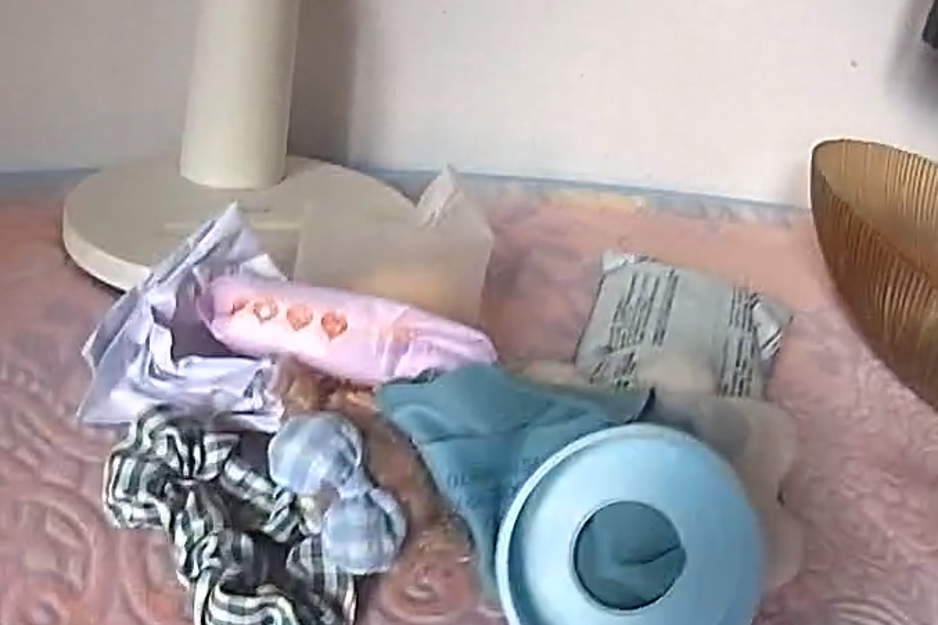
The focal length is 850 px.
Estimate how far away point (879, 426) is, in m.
0.327
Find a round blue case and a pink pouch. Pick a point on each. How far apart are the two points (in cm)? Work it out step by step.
Round blue case: at (626, 564), depth ~ 21.1 cm
Pink pouch: at (349, 329), depth ~ 22.4 cm
Gap in the image plane ~ 9.4 cm
Depth gap = 22.4 - 21.1 = 1.3 cm
Total distance = sqrt(gap in the image plane**2 + depth gap**2) = sqrt(9.4**2 + 1.3**2) = 9.5 cm
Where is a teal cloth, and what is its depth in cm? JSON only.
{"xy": [481, 433], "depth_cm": 21.5}
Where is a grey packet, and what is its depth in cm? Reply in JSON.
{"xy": [682, 329], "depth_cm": 30.3}
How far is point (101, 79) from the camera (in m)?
0.399
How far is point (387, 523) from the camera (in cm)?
20.6
